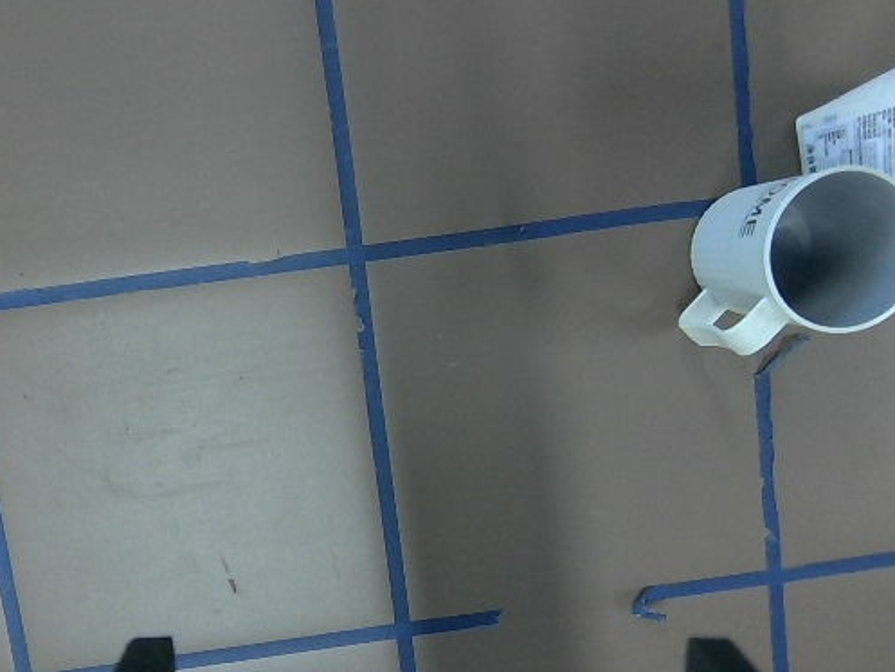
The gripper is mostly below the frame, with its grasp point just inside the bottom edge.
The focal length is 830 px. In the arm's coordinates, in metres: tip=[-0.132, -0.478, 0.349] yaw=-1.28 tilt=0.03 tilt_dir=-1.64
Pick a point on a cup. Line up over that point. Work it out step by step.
Cup: at (820, 251)
Going straight down, the gripper lands at: (365, 385)
Error right in the image ≈ 0.272 m
Error up in the image ≈ 0.079 m
Image right, in the arm's axes = (cos(yaw), sin(yaw)) = (cos(-1.28), sin(-1.28)) = (0.287, -0.958)
Image up, in the arm's axes = (-sin(yaw), cos(yaw)) = (0.958, 0.287)
Move = error right × image right + error up × image up = 0.272 × (0.287, -0.958) + 0.079 × (0.958, 0.287) = (0.154, -0.238) m
Goal = tip + move = (-0.132, -0.478) + (0.154, -0.238) = (0.022, -0.716) m
Length of the move = √(0.154² + (-0.238)²) = 0.283 m
Lined up to begin with (within 0.02 m)? 0.283 ≥ 0.02, so no
